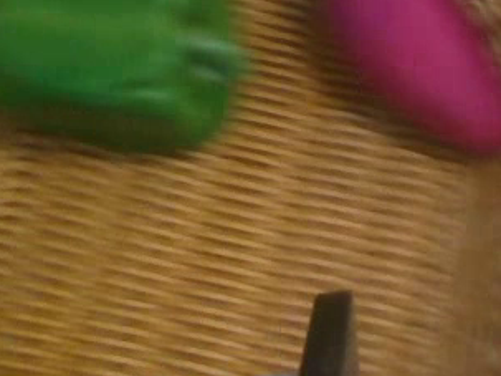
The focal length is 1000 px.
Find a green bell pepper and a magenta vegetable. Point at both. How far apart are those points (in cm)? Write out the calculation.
Green bell pepper: at (101, 42), depth ≈ 31.1 cm
Magenta vegetable: at (399, 22), depth ≈ 33.1 cm
Gap across the image ≈ 9.3 cm
Depth gap = 33.1 - 31.1 = 2.0 cm
Straight-line distance = √(gap across the image² + depth gap²) = √(9.3² + 2.0²) = 9.5 cm
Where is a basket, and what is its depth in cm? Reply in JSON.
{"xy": [143, 285], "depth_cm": 34.8}
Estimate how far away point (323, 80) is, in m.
0.37
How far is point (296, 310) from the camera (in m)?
0.34
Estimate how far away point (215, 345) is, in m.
0.34
